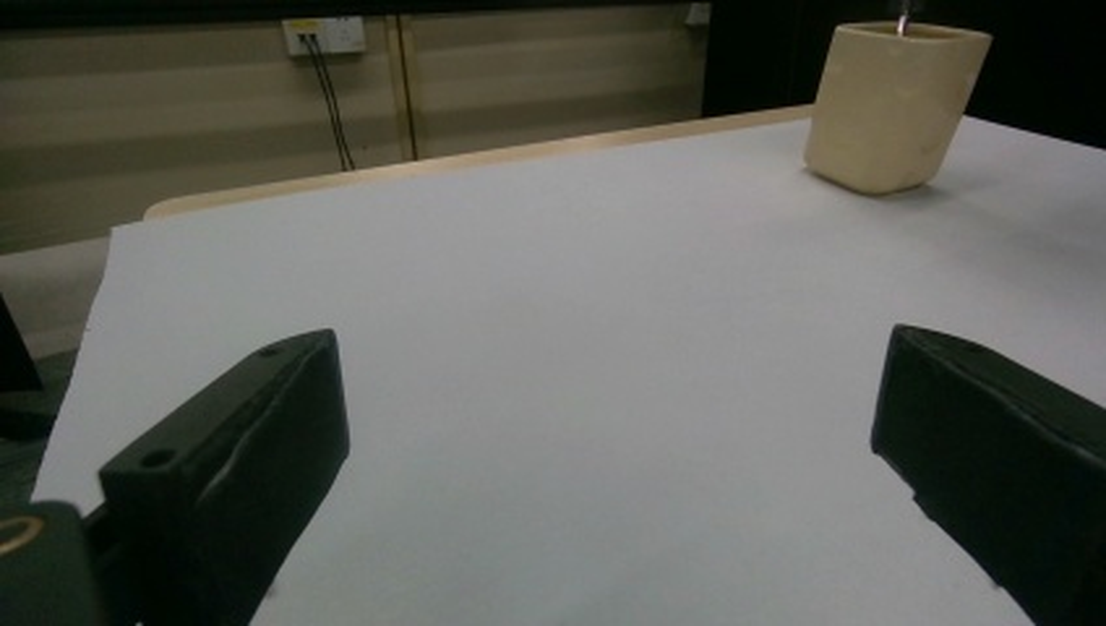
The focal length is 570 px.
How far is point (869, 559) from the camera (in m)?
0.18
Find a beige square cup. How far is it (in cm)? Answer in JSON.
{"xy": [896, 84], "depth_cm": 38.0}
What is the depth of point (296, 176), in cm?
141.9
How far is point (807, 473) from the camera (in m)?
0.21
